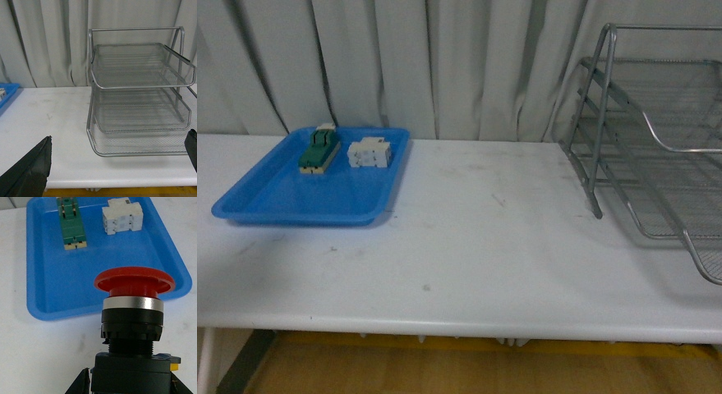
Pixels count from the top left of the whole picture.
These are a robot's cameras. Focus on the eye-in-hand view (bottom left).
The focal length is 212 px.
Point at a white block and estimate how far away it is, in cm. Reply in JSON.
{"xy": [122, 216], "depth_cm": 40.4}
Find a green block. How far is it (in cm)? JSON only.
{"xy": [71, 223], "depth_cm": 40.5}
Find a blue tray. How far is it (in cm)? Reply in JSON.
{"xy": [42, 276], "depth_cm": 37.0}
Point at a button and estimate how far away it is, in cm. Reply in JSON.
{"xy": [131, 345], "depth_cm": 8.5}
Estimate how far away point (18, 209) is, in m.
0.478
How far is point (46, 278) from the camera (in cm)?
37.8
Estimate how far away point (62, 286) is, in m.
0.369
